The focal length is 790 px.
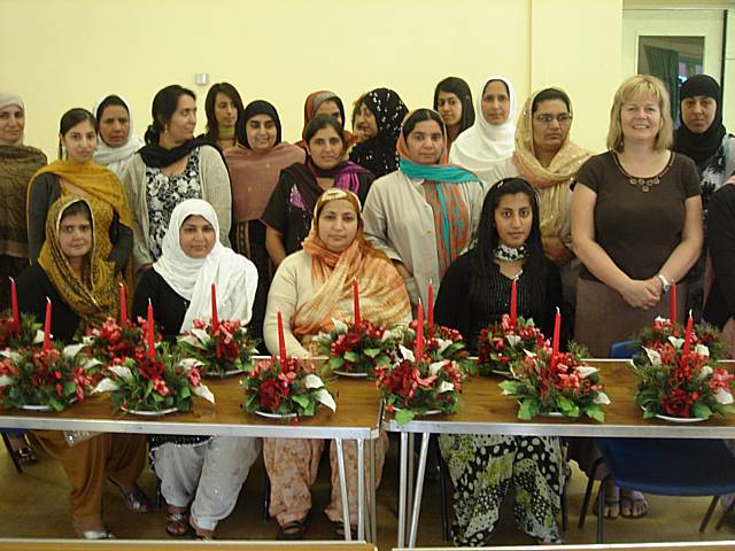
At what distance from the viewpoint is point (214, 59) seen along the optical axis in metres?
6.32

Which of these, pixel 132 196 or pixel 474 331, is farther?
pixel 132 196

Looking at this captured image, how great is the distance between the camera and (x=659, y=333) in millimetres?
2449

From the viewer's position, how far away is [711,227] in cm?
302

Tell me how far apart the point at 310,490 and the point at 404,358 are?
125 centimetres

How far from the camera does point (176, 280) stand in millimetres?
3160

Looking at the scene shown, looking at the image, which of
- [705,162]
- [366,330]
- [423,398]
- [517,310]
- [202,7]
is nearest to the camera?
[423,398]

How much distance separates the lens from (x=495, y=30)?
6.22 m

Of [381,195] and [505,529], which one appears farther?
[381,195]

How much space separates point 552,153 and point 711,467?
1.55 meters

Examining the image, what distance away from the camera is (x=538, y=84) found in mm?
6168

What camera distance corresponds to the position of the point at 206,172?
371 cm

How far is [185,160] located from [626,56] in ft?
14.6

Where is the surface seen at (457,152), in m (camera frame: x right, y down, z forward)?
(0.47, -0.64, 4.09)

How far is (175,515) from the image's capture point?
9.50 feet

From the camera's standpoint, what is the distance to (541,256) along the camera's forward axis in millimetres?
3045

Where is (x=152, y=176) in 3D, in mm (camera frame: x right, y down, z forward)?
(-1010, -466, 3709)

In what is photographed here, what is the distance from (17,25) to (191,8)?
56.9 inches

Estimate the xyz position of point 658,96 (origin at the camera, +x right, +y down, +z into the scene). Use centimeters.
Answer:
(109, -67, 297)

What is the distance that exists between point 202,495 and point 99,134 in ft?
6.94

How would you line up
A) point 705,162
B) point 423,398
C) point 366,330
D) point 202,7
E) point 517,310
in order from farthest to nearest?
1. point 202,7
2. point 705,162
3. point 517,310
4. point 366,330
5. point 423,398

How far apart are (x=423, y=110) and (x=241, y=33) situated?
3329 millimetres

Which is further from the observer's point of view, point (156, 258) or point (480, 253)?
point (156, 258)
